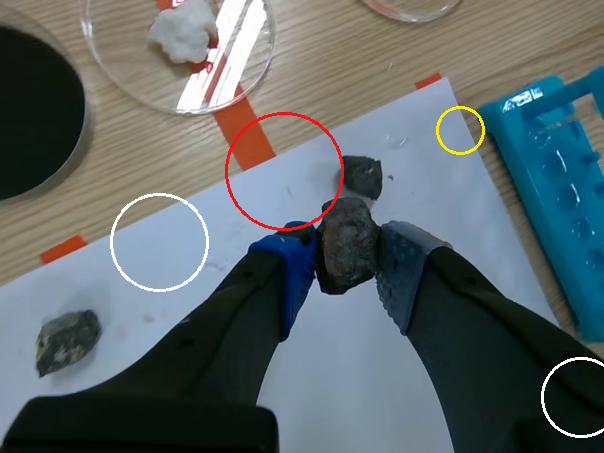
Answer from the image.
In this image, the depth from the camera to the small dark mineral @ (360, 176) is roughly 18.8 centimeters.
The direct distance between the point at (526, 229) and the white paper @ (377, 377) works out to 13.2 centimeters.
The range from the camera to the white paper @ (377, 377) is 20.1 centimeters.
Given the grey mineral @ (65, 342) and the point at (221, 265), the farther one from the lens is the point at (221, 265).
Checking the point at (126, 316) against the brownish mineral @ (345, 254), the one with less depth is the brownish mineral @ (345, 254).
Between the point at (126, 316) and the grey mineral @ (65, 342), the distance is 2.9 centimeters.
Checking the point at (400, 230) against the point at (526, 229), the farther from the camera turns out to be the point at (526, 229).
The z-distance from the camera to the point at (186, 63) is 18.6 centimeters.
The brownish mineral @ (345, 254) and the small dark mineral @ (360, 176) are 6.5 centimeters apart.
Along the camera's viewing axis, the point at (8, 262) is 16.3 centimeters out.
